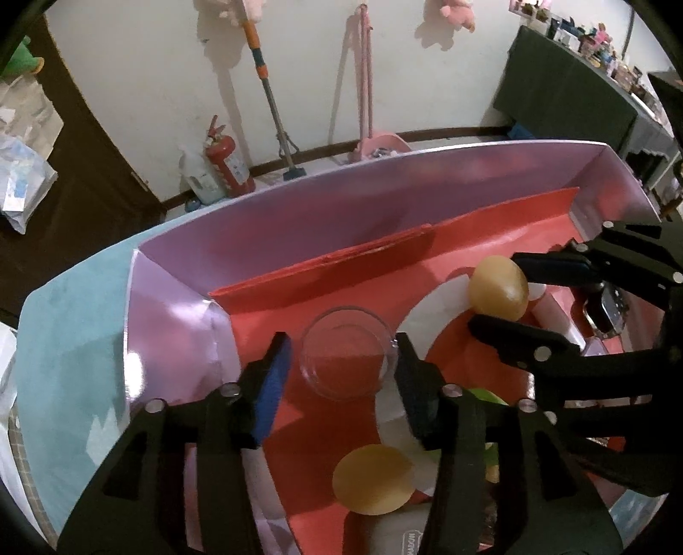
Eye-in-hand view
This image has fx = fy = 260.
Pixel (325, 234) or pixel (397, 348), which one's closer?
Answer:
Pixel (397, 348).
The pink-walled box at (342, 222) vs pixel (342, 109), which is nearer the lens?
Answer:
The pink-walled box at (342, 222).
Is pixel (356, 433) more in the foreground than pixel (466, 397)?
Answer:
No.
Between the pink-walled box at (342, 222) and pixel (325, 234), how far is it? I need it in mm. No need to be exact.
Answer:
About 10 mm.
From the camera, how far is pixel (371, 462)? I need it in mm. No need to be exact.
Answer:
About 94 mm.
